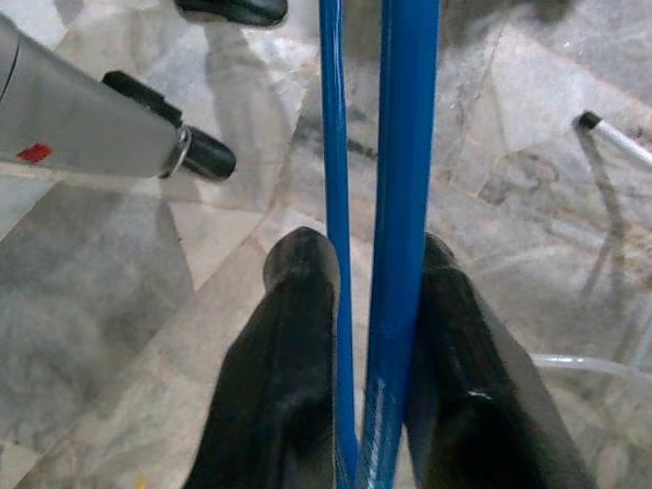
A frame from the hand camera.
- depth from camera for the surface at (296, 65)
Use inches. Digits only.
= 29.0
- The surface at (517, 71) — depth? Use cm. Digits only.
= 77.5
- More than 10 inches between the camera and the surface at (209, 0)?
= Yes.
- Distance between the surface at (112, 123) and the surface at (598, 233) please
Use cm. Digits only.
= 84.4
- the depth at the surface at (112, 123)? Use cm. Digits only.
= 31.6
